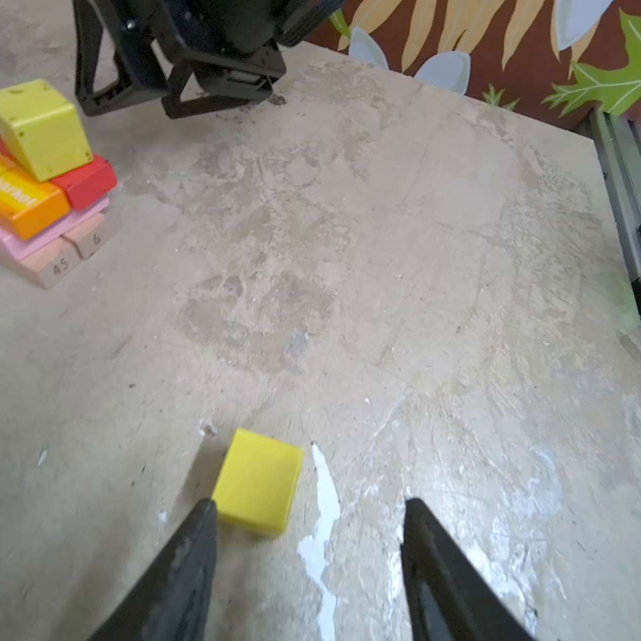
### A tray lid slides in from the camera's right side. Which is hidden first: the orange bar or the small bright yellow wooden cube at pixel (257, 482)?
The small bright yellow wooden cube

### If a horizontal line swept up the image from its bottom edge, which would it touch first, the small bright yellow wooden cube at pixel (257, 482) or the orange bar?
The small bright yellow wooden cube

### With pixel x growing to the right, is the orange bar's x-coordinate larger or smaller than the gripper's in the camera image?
Smaller

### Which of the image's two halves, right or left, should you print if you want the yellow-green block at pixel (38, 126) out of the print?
Right

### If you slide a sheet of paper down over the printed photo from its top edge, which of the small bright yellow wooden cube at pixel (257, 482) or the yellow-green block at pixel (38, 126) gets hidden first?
The yellow-green block

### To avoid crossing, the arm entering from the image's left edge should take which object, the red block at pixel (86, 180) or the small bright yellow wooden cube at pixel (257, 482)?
The red block

